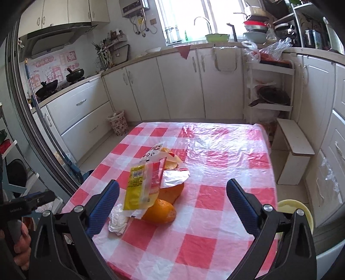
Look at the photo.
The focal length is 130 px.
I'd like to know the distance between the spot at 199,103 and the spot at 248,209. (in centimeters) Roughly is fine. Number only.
120
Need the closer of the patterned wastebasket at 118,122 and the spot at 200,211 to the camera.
spot at 200,211
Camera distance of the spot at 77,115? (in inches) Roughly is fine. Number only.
42
